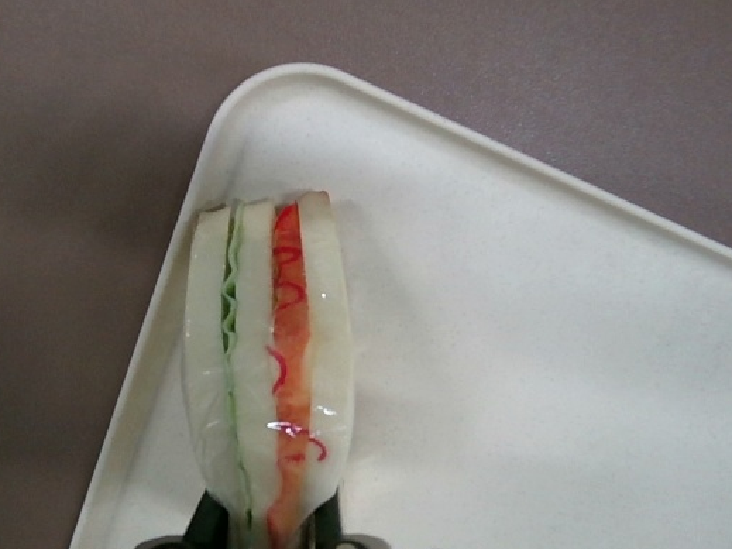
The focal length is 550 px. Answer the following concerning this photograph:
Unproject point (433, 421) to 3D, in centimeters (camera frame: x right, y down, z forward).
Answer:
(2.7, 5.9, 21.8)

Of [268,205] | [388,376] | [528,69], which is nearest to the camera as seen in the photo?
[268,205]

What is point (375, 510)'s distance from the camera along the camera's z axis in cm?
22.5

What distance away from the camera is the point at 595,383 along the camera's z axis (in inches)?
8.55

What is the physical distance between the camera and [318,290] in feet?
0.48

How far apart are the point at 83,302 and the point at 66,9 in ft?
0.34

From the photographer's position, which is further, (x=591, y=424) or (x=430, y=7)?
(x=591, y=424)

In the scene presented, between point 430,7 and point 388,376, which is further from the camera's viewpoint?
point 388,376

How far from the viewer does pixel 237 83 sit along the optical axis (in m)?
0.19

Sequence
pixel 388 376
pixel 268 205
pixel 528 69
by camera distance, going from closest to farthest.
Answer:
1. pixel 268 205
2. pixel 528 69
3. pixel 388 376

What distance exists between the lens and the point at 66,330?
0.21 m

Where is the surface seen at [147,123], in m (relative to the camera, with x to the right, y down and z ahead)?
(-0.077, -0.053, 0.191)

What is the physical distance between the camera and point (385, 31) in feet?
0.61

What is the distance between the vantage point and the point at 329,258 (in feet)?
0.51

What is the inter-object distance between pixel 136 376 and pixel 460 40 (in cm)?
16.9

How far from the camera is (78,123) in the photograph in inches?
7.48

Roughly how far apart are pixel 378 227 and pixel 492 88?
62mm

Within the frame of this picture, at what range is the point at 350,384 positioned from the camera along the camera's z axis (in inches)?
5.56

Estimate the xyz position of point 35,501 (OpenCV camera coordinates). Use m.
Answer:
(-0.140, 0.096, 0.222)

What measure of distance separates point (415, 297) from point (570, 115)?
0.275ft

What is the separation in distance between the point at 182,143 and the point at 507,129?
0.11 meters

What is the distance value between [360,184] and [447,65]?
0.05m

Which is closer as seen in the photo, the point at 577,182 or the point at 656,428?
the point at 577,182
